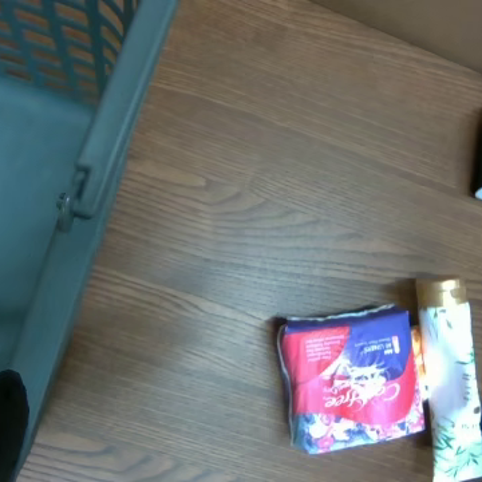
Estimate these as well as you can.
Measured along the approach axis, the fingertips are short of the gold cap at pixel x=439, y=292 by 30 cm.
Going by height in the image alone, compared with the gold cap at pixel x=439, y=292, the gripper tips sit lower.
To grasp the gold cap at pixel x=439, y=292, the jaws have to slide right.
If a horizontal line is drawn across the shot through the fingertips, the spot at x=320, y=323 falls above it.
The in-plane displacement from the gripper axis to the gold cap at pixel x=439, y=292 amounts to 20 cm to the right and 17 cm down.
